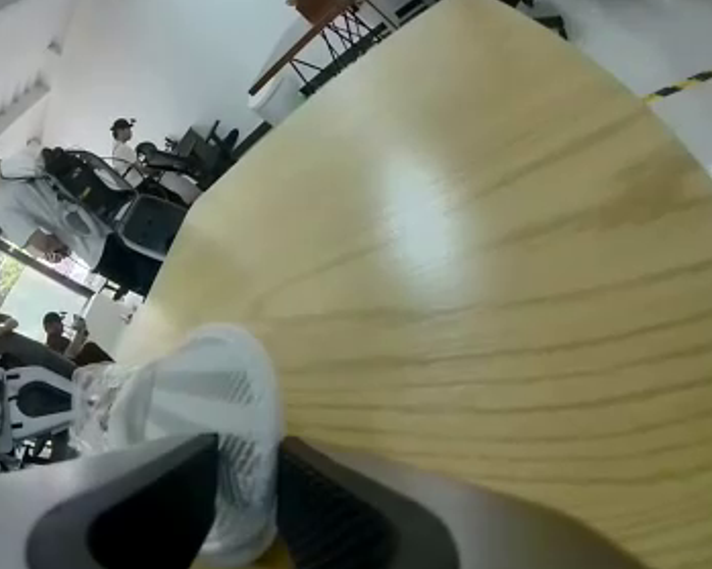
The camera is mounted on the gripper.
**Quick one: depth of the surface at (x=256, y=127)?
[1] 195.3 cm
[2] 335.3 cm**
[2] 335.3 cm

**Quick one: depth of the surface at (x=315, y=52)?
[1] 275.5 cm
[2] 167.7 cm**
[1] 275.5 cm

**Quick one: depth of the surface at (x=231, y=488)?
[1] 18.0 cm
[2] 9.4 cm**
[2] 9.4 cm

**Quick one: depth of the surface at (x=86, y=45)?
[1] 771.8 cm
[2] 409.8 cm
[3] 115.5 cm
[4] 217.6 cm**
[4] 217.6 cm

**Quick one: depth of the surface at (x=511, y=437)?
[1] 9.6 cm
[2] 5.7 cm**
[1] 9.6 cm

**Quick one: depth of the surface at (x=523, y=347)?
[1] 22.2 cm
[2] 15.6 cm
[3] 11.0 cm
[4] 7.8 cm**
[3] 11.0 cm

